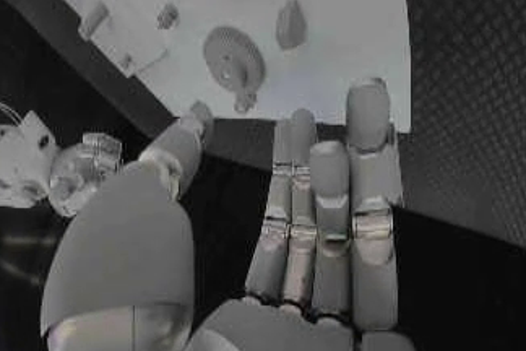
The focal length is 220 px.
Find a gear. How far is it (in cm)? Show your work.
Position in the image: (231, 56)
Endpoints: (211, 30), (257, 91)
Size in pixels = sqrt((257 - 211)**2 + (91 - 30)**2) = 76 px
Actual size ~ 6.0 cm
Depth = focal length * actual size / size in pixels = 220 * 6.0 / 76 = 17.4 cm
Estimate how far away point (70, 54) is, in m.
0.425
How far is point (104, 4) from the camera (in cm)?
19.0
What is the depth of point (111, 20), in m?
0.213
